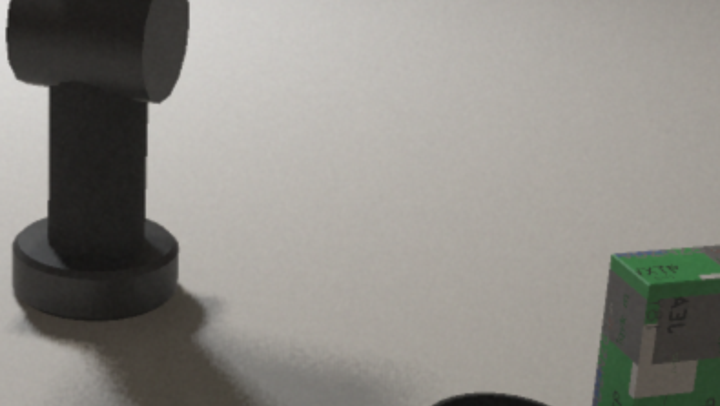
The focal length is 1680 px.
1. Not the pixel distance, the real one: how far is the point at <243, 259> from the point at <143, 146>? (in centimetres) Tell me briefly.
I get 14.4 cm.
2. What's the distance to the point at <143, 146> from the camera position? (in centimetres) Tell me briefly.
That's 108.0 cm.
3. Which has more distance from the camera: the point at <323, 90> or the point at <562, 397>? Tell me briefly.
It would be the point at <323, 90>.
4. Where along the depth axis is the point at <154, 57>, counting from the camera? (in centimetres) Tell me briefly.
It's about 103.3 cm away.
